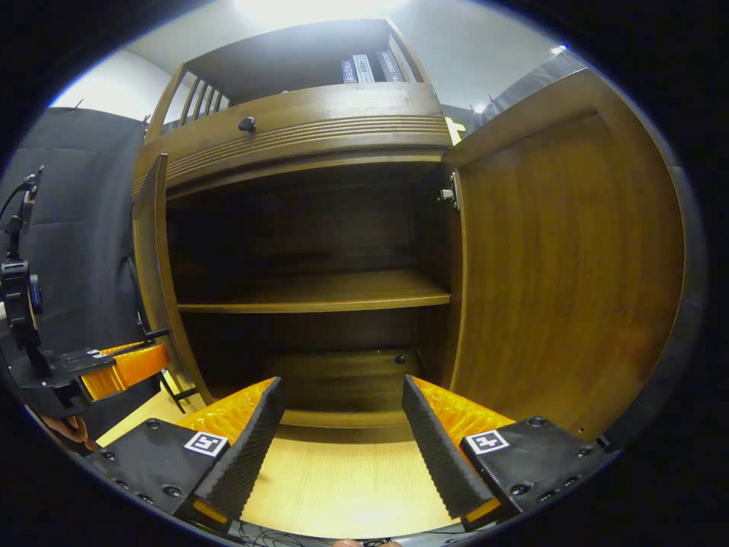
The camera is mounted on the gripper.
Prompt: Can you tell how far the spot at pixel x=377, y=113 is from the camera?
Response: 26.1 centimeters

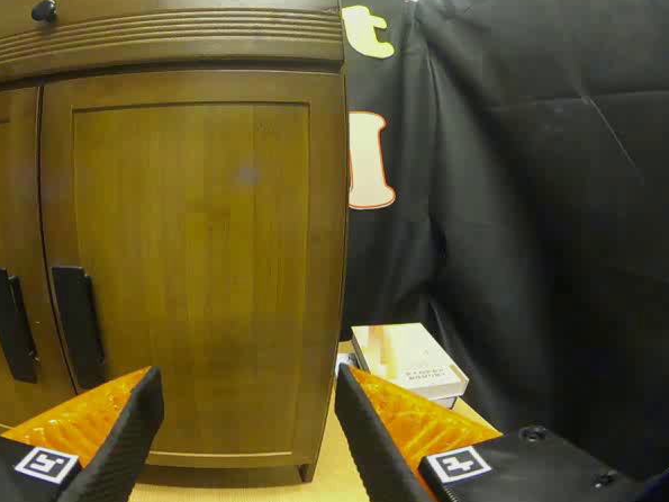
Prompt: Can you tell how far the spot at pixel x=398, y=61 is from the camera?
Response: 105.5 centimeters

